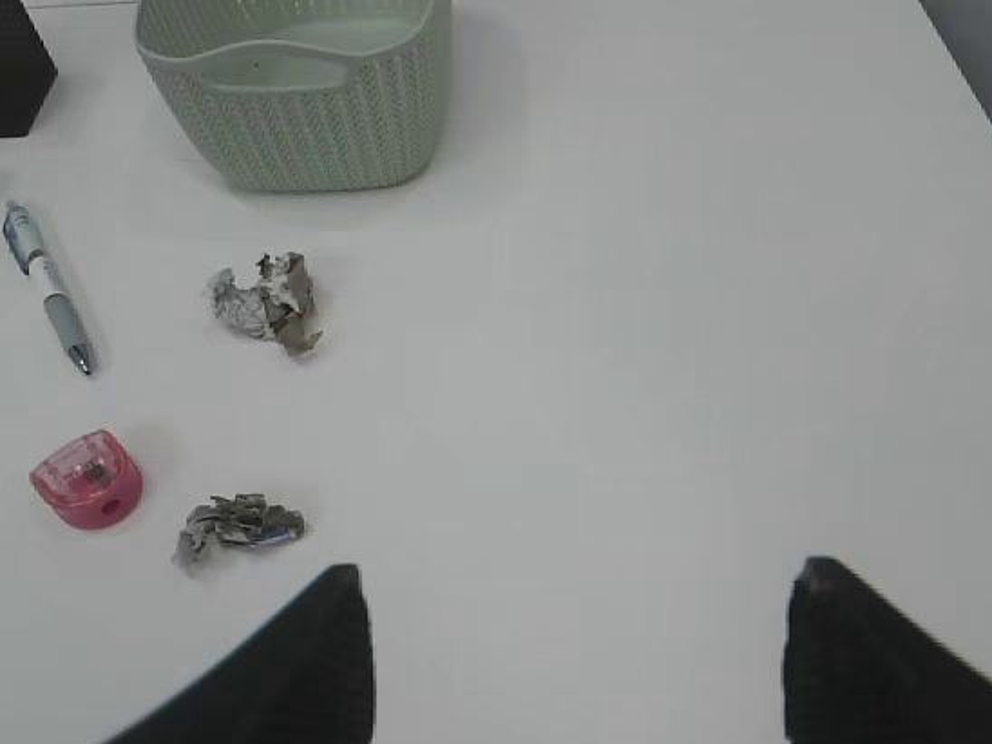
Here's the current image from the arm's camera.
Prompt: How much farther forward along the approach axis is the grey-green woven plastic basket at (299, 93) than the fingertips?
Response: about 367 mm

Prompt: How much farther forward along the approach axis is the pink pencil sharpener than the fingertips?
Response: about 233 mm

Prompt: Do we move right or left to line up with the pink pencil sharpener?
Response: left

Prompt: Tell me the horizontal and vertical moves to align the end effector with the grey-green woven plastic basket.
Response: left 128 mm, then up 29 mm

